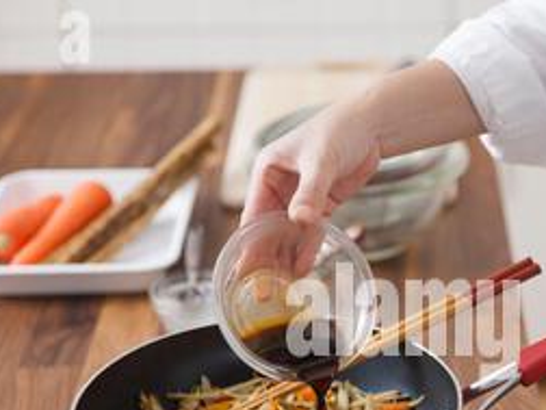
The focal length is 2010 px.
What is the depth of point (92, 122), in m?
1.96
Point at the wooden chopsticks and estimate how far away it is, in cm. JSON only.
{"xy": [386, 337], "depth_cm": 137.3}
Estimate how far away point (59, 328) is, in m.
1.59
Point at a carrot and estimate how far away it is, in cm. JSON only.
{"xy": [66, 222], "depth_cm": 167.6}
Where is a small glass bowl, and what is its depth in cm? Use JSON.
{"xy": [291, 289], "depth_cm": 140.7}
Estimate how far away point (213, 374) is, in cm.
141.7
